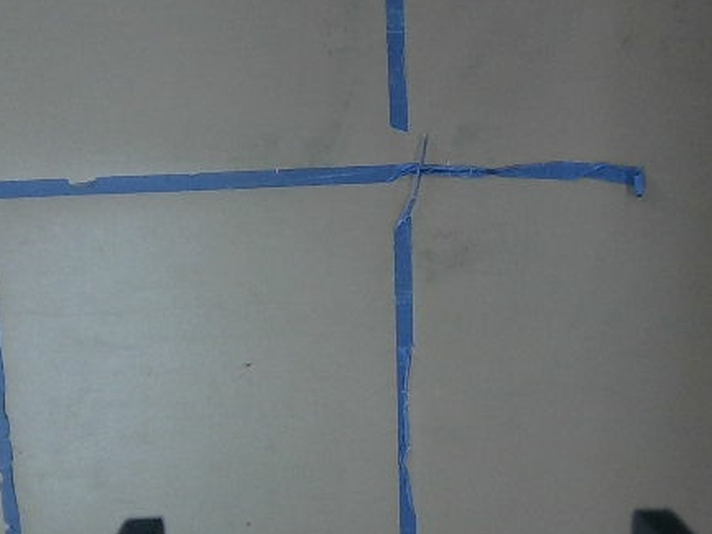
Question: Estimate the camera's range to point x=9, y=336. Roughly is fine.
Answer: 45 cm

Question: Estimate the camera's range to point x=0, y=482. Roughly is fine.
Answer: 46 cm

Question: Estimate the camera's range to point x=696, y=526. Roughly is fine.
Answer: 47 cm

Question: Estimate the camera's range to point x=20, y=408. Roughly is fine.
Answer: 46 cm

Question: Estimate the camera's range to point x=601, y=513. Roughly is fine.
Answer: 46 cm

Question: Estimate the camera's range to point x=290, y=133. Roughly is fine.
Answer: 43 cm

